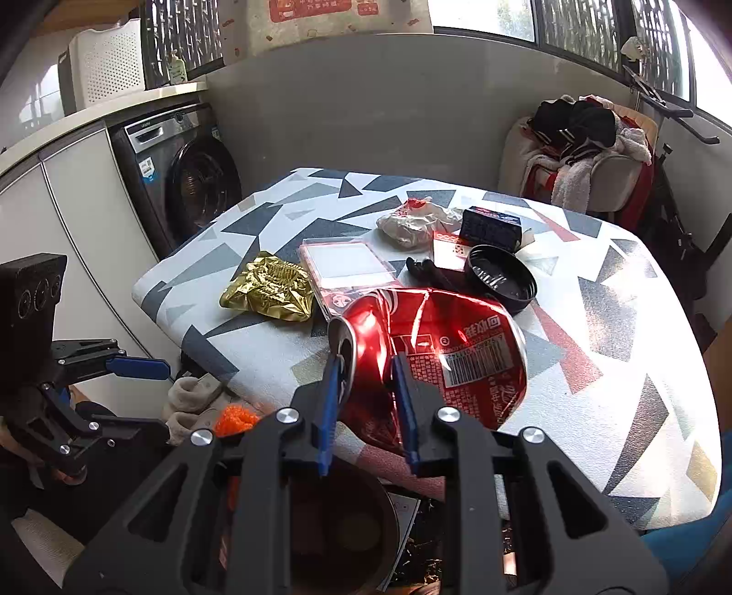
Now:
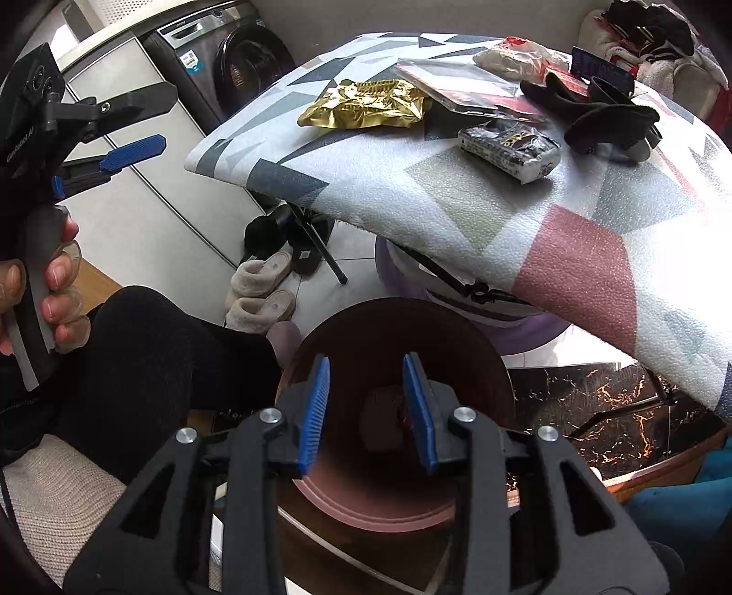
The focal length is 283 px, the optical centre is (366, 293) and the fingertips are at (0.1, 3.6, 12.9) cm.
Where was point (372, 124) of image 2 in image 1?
[274, 316]
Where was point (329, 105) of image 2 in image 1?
[244, 289]
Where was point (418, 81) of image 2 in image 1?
[311, 275]
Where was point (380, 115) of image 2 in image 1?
[280, 308]
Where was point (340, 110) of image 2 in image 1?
[252, 295]
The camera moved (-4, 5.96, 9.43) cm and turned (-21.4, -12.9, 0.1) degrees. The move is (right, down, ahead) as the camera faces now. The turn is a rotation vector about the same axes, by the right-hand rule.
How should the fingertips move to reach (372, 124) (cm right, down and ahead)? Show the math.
Same point in image 1: (274, 316)
Lens distortion: too large to triangulate
Depth ≈ 22.3 cm
Right of the camera ≈ 0.6 cm
Down from the camera ≈ -15.3 cm
Offset = (right, down, depth) - fingertips = (0.6, -15.3, 22.3) - (0.1, 3.6, 12.9) = (0.5, -18.9, 9.4) cm
Between the fingers? no
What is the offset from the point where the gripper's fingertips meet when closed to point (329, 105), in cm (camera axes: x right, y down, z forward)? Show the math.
Same point in image 1: (244, 289)
Lens distortion: too large to triangulate
Depth ≈ 23.7 cm
Right of the camera ≈ -3.7 cm
Down from the camera ≈ -19.0 cm
Offset = (right, down, depth) - fingertips = (-3.7, -19.0, 23.7) - (0.1, 3.6, 12.9) = (-3.8, -22.6, 10.8) cm
Between the fingers? no
